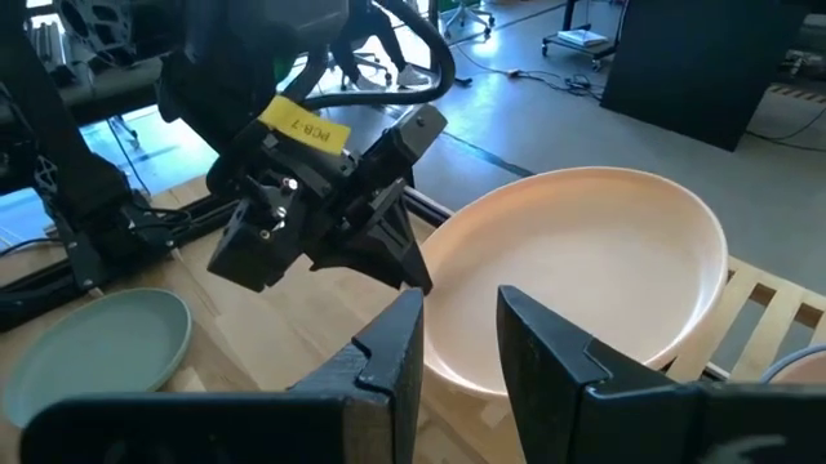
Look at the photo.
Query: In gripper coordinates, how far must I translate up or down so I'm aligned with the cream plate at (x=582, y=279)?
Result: 5.8 centimeters down
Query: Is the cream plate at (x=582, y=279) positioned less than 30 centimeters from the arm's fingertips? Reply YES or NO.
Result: YES
